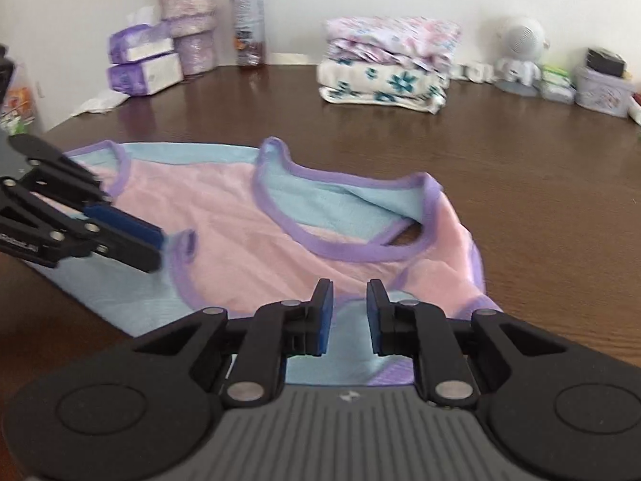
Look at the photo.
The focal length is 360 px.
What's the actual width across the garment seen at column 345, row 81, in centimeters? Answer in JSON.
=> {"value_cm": 5.2}
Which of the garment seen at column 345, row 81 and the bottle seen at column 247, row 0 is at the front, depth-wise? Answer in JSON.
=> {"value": "garment"}
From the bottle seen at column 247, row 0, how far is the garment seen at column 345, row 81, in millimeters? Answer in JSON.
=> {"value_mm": 343}
